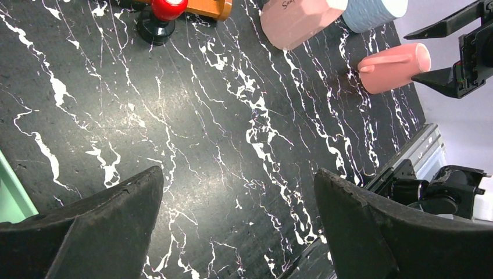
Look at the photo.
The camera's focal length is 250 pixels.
left or right from the gripper to the green tray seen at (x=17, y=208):
left
the green tray z-depth:
22 cm
